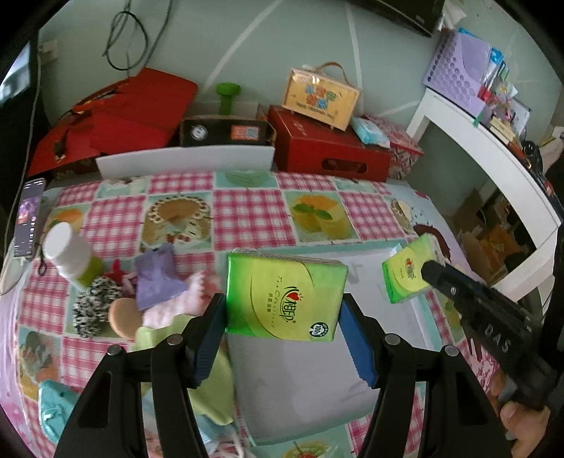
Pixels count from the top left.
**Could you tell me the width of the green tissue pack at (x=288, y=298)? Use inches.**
2.3

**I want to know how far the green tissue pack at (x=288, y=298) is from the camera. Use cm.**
10.7

